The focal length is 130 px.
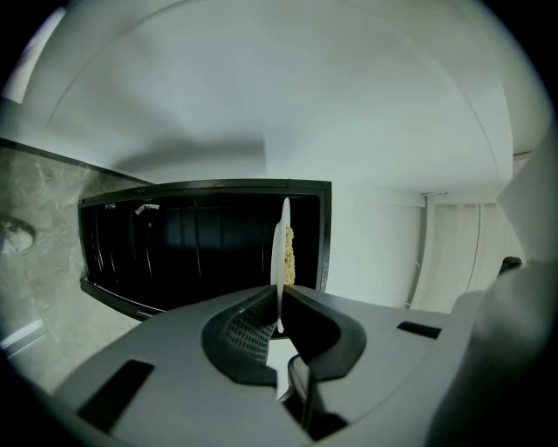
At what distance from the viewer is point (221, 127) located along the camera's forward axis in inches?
10.74

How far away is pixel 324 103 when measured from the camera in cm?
24.7

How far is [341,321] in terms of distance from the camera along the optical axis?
53 millimetres
